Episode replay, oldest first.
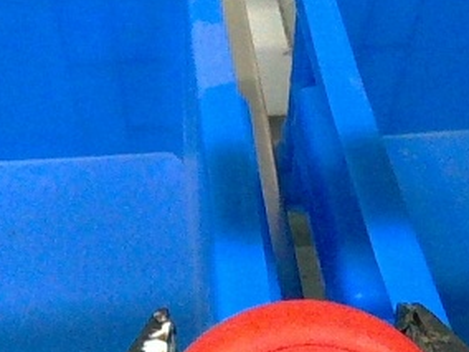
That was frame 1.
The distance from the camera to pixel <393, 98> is 42.2 centimetres.
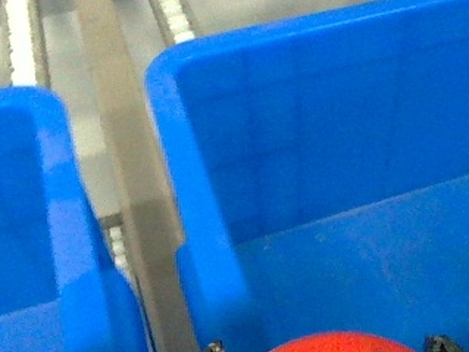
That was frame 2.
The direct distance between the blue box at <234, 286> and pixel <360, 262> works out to 20.7 centimetres.
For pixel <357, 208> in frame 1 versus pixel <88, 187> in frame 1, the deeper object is pixel <88, 187> in frame 1.
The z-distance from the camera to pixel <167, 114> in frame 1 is 40.8 centimetres.
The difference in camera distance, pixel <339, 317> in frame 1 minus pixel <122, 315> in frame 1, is -29.4 centimetres.
